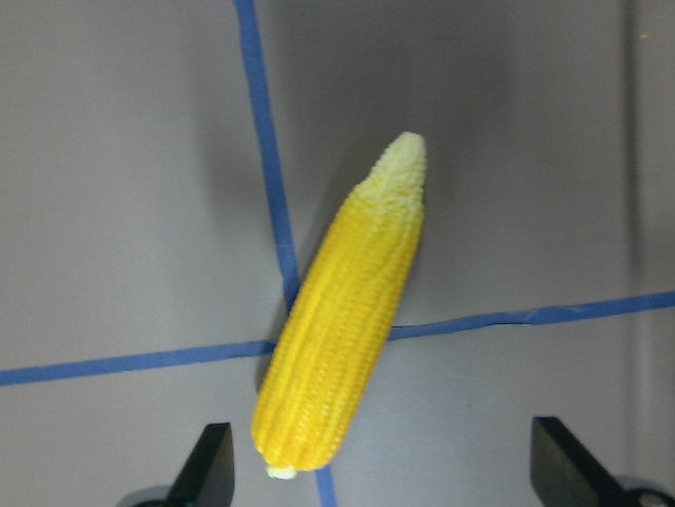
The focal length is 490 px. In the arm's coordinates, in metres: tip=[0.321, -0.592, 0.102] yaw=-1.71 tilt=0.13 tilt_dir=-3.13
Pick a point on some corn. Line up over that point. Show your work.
Corn: pixel (343, 317)
Going straight down, the gripper lands at: (363, 333)
Gap right in the picture ≈ -0.009 m
Gap up in the picture ≈ 0.009 m
Picture right, in the arm's axes = (cos(yaw), sin(yaw)) = (cos(-1.71), sin(-1.71)) = (-0.139, -0.990)
Picture up, in the arm's axes = (-sin(yaw), cos(yaw)) = (0.990, -0.139)
Move = gap right · picture right + gap up · picture up = -0.009 · (-0.139, -0.990) + 0.009 · (0.990, -0.139) = (0.010, 0.008) m
New position = tip + move = (0.321, -0.592) + (0.010, 0.008) = (0.331, -0.584) m
Length of the move = √(0.010² + 0.008²) = 0.013 m
Lined up to begin with (within 0.02 m)? 0.013 < 0.02, so yes
